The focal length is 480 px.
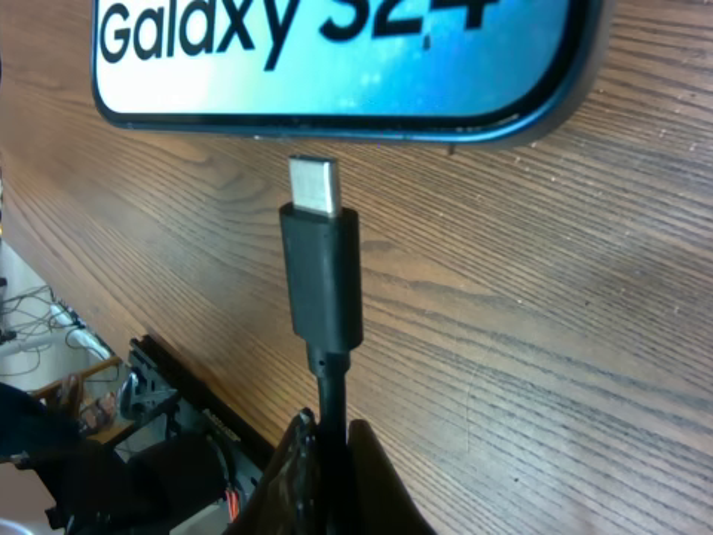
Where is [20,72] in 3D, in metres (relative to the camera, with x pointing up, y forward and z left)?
(0.247, 0.591, 0.426)

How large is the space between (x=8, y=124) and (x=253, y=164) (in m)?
0.498

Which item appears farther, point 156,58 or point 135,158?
point 135,158

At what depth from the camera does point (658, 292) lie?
21.8cm

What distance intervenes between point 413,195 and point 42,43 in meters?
0.521

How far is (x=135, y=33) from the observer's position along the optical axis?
6.9 centimetres

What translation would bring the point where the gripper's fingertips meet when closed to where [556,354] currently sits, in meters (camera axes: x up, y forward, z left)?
(-0.010, 0.155, -0.105)

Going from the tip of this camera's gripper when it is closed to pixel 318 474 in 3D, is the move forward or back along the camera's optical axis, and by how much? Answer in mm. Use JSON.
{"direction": "back", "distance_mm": 24}

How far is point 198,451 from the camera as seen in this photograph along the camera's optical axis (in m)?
0.373

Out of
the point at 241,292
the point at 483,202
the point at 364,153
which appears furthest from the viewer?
the point at 241,292

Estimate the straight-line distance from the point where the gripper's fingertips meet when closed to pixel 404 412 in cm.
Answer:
22.7

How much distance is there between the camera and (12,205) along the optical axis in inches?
26.24

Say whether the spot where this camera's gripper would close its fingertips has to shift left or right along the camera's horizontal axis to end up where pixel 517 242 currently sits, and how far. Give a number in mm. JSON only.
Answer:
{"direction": "right", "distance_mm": 86}

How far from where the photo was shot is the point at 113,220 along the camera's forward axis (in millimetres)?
497

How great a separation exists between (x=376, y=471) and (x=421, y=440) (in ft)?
0.830

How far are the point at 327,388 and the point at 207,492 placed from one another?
339 millimetres

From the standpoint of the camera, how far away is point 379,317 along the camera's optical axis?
312 millimetres

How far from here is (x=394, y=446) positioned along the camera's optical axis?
321mm

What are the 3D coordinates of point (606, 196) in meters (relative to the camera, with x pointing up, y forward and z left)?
(0.033, 0.225, -0.116)

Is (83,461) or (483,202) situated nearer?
(483,202)

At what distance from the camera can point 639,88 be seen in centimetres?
21.1

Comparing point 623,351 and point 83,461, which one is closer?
point 623,351

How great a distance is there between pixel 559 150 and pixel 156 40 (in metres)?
0.211

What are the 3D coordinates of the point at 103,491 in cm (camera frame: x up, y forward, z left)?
(-14.0, 29.5, 15.8)

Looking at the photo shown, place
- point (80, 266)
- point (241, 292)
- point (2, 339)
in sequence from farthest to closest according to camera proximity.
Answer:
point (2, 339) → point (80, 266) → point (241, 292)

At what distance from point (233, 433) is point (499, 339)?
0.874 ft

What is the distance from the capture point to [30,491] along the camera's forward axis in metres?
0.269
